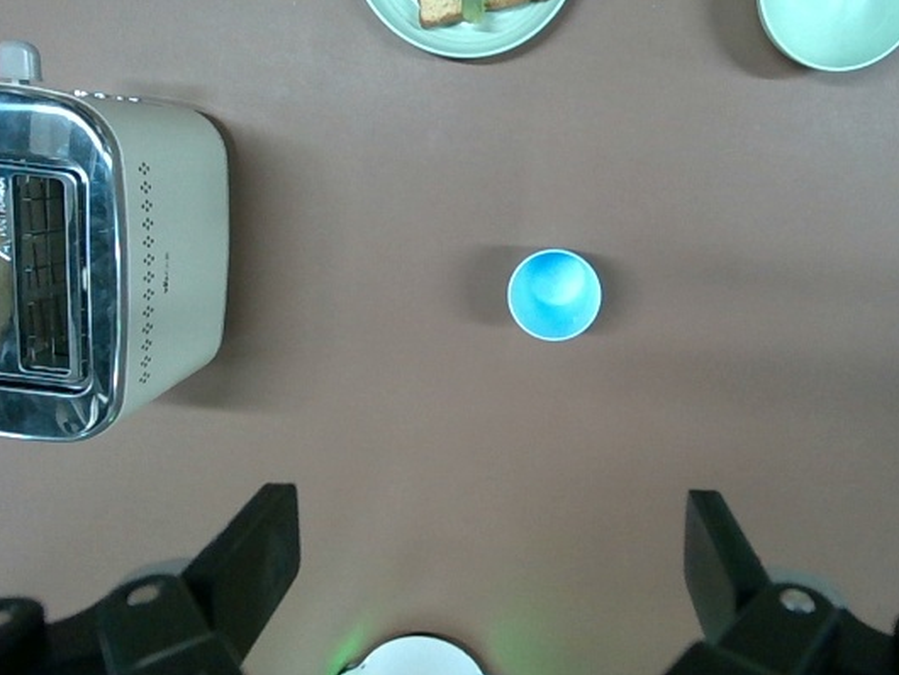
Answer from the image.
1. From the camera's view, to reach the toaster, which way must the sky-blue cup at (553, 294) travel horizontally?
left
2. In this gripper camera view, is the sky-blue cup too wide to fit between fingers that open to 40 millimetres? Yes or no?
yes
3. On screen, relative to the toaster, is the sky-blue cup up or down?
down
